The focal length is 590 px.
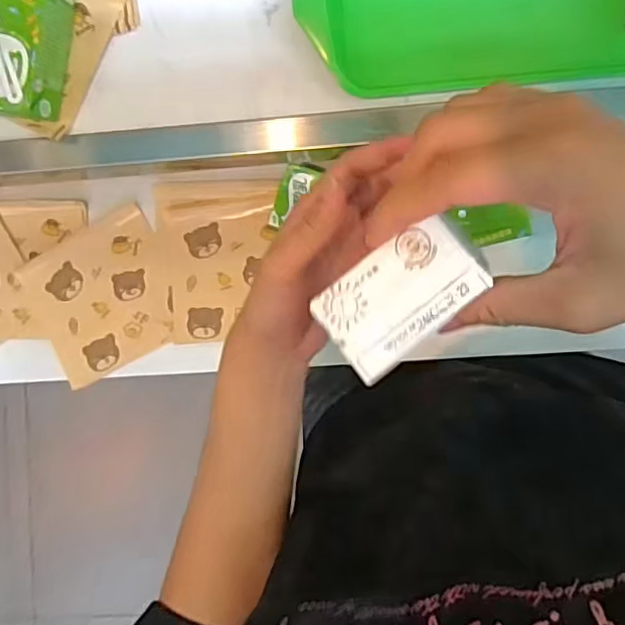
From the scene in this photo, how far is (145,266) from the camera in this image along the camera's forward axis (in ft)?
2.042

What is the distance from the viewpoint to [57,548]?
5.330 ft

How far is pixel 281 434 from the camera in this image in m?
0.372

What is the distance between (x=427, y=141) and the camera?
8.47 inches

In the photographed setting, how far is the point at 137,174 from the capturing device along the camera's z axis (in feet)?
2.020

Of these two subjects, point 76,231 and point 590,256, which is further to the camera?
point 76,231

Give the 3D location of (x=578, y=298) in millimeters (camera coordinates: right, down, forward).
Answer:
(95, -6, 206)

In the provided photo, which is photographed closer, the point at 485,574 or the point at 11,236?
the point at 485,574

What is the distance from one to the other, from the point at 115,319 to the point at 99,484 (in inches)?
45.61

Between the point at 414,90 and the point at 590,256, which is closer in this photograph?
the point at 590,256

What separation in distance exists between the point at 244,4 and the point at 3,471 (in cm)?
147.6

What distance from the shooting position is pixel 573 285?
0.681 feet

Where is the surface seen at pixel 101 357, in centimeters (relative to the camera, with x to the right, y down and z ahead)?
(-21.7, 4.2, 63.8)

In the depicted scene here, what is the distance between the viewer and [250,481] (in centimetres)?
36.5

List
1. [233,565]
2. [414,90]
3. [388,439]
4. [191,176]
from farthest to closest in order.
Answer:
[191,176] > [414,90] > [388,439] > [233,565]

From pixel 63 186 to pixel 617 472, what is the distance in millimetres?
563

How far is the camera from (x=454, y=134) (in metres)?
0.211

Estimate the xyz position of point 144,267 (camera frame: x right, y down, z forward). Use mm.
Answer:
(-173, -51, 623)

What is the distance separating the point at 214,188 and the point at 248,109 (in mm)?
140

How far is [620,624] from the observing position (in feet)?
0.769

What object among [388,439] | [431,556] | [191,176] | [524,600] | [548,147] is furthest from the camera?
[191,176]

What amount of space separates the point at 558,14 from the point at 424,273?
0.358m

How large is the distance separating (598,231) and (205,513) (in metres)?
0.281
